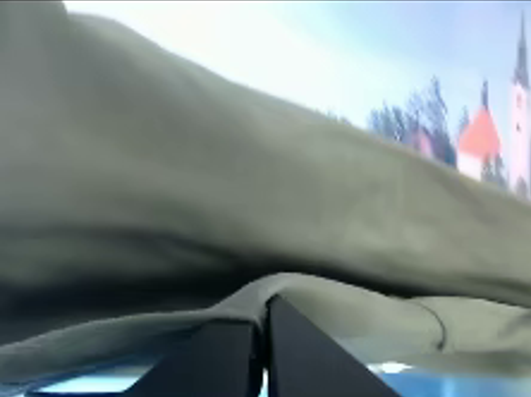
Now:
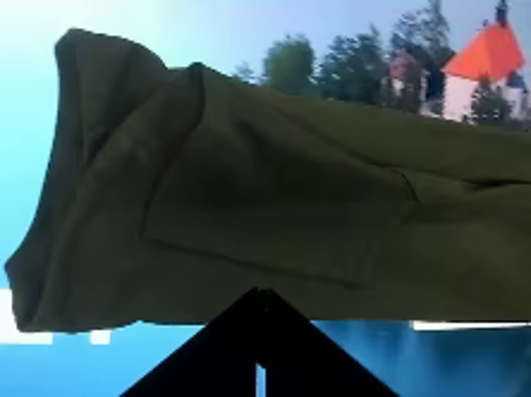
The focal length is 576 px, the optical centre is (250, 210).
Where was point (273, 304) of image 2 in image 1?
on the gripper
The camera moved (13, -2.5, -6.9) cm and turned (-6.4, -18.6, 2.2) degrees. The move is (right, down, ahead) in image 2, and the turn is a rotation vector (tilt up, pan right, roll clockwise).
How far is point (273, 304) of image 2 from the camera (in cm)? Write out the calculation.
Match in image 1: it moves with the camera, so can't triangulate
Estimated depth ≈ 14.8 cm
